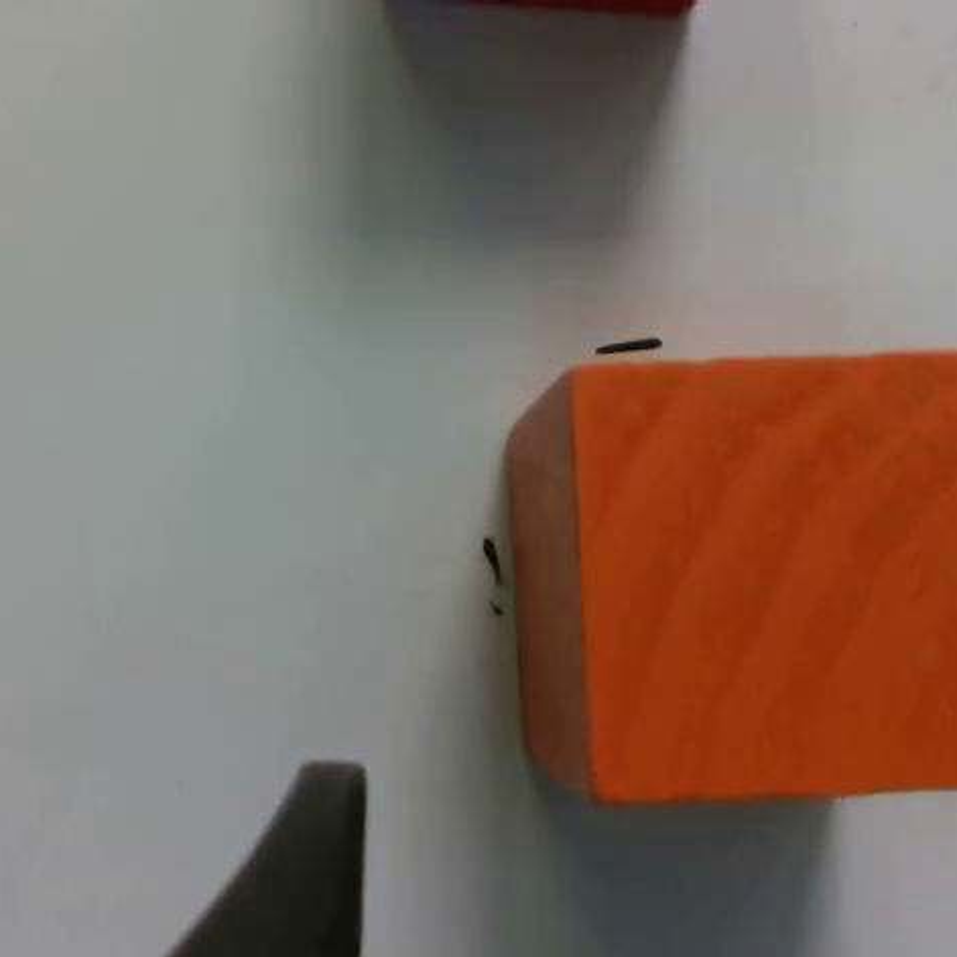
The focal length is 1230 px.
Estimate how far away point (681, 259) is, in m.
0.192
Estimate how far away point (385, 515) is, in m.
0.186
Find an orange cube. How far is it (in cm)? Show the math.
Pixel: (758, 557)
Endpoints: (749, 360), (774, 796)
Apparent size = √((774 − 749)² + (796 − 360)²) = 437 px
True size ≈ 4.7 cm
Distance = focal length × true size / apparent size = 1230 × 4.7 / 437 = 13.2 cm
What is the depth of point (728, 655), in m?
0.133
